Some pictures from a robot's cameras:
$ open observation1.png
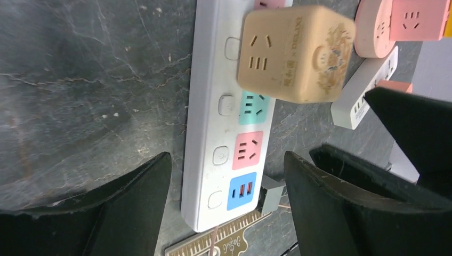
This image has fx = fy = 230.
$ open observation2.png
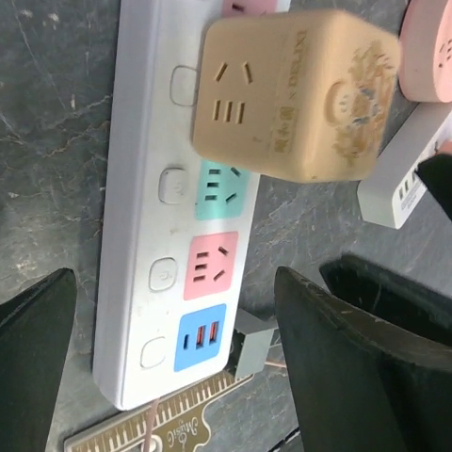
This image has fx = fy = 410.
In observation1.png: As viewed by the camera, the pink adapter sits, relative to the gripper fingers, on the right.
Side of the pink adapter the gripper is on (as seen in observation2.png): left
